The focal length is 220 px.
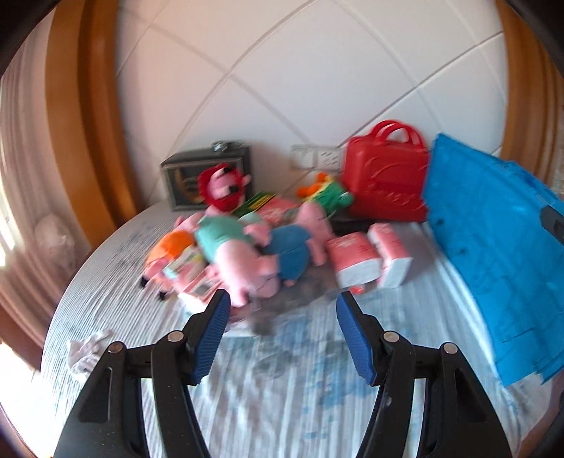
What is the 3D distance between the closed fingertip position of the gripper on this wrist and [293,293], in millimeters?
297

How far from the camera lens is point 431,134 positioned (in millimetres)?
548

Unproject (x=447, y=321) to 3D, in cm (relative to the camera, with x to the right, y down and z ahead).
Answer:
(33.8, 16.9, 32.2)

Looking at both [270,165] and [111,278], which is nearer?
[111,278]

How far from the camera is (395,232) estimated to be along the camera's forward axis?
0.564 m

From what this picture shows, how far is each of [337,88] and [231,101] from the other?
1.069 ft

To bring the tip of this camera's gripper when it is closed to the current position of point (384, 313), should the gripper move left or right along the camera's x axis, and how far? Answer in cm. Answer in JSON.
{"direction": "right", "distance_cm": 19.7}

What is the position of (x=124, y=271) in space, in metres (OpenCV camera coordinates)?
(-0.410, 0.086, 0.459)

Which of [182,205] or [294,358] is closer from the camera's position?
[294,358]

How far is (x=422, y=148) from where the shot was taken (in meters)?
0.474

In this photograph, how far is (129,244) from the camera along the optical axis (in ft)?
1.802

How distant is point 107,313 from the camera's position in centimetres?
34.9

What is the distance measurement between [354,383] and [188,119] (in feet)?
2.706

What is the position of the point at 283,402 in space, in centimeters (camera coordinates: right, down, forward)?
(0.4, 23.6, 24.8)

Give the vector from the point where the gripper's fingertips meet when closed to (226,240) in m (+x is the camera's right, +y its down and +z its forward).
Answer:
(-0.089, -0.031, 0.217)

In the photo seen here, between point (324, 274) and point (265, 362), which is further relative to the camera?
point (324, 274)

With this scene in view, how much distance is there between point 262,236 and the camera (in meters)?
0.390

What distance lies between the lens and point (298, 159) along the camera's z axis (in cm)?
66.4

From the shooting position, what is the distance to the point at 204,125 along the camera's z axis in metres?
0.616

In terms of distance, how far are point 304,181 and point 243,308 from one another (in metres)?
0.491

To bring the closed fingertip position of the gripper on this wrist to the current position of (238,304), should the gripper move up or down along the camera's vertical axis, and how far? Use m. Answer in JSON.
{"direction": "down", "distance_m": 0.072}

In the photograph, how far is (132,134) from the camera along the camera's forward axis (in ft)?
2.069

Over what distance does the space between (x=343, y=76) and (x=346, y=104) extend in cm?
9.0

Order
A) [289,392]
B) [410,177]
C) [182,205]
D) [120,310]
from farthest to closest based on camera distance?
[182,205] > [410,177] > [120,310] > [289,392]

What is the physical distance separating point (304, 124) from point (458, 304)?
0.643m

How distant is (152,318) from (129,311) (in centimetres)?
6.9

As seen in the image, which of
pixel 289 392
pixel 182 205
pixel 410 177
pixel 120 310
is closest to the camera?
pixel 289 392
